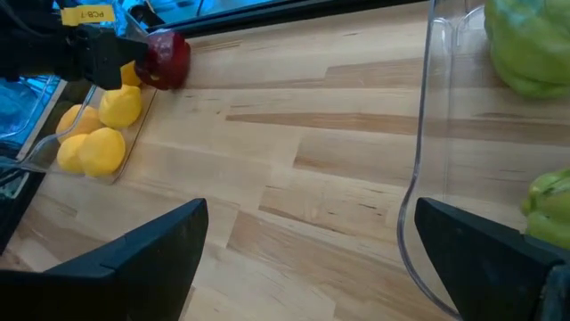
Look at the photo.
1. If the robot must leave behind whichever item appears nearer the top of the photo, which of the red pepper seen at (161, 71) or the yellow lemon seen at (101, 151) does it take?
the yellow lemon
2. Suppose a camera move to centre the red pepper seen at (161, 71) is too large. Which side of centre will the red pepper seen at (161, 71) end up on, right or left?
right
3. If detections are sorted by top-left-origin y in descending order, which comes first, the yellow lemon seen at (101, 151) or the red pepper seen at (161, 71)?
the yellow lemon
